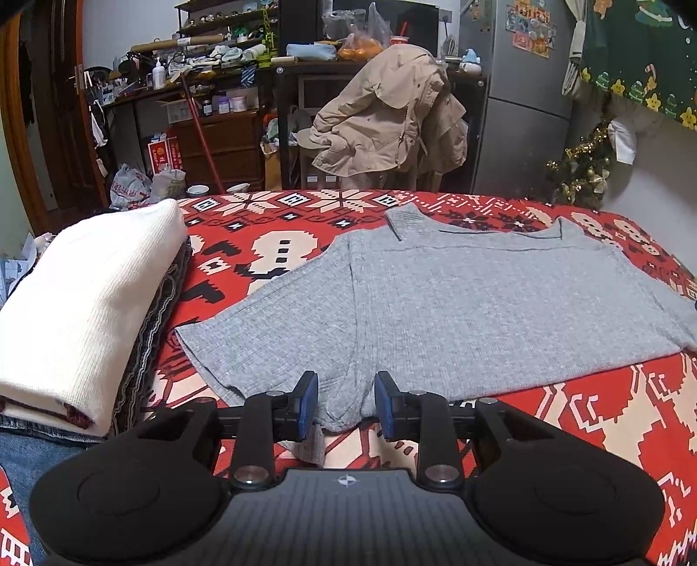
Q: Locate the beige jacket and estimate the distance from the camera (cm).
A: (387, 118), 90.4 cm
Q: At which pixel can you see a red patterned blanket, and how far away, in cm?
A: (610, 414), 18.1 cm
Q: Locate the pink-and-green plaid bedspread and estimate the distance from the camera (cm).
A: not in the image
